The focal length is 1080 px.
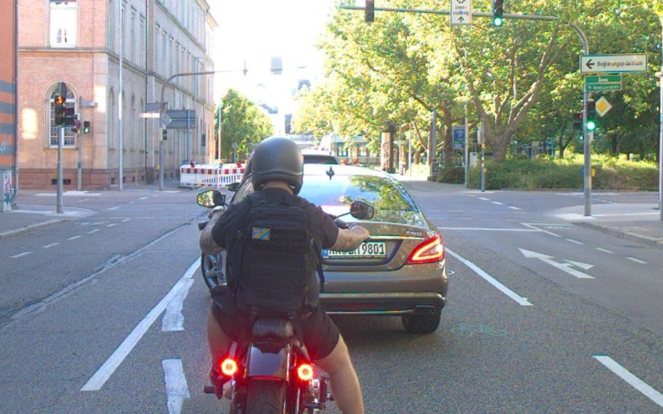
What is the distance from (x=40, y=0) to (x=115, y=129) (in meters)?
6.69

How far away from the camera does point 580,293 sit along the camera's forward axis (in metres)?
12.8

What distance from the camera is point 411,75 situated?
229ft

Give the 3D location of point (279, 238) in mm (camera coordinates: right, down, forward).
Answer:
(-232, 136, 4841)

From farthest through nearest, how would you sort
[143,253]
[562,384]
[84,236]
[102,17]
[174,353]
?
[102,17] > [84,236] > [143,253] > [174,353] > [562,384]

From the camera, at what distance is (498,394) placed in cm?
781

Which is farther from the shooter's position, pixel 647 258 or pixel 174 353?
pixel 647 258

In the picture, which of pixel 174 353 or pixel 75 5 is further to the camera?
pixel 75 5

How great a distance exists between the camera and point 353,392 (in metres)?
5.37

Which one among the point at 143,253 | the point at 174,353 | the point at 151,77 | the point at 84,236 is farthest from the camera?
the point at 151,77

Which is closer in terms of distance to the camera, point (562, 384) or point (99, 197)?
point (562, 384)

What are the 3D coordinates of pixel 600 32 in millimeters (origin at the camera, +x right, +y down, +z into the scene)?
(12477, -7701, 49862)

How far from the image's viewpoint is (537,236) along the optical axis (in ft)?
73.0

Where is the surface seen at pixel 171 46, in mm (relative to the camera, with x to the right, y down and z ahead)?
(-10299, -9870, 69300)

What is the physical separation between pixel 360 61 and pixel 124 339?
67605mm

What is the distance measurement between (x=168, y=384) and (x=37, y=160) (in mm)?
42372

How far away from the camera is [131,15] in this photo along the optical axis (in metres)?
54.7

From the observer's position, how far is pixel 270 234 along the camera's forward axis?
15.8 feet

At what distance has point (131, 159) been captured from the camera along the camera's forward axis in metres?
55.1

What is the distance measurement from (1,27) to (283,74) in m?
23.4

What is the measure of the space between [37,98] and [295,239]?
4519 cm

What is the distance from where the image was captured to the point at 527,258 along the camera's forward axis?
1740cm

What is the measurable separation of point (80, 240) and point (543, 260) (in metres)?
8.89
